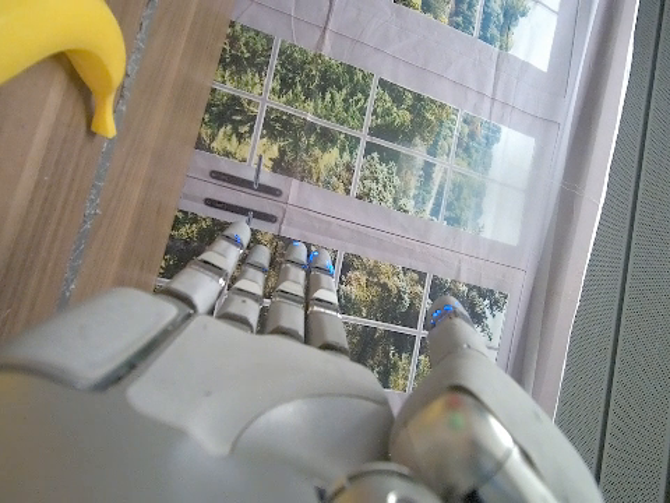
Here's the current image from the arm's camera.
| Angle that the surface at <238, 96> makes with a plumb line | 0 degrees |
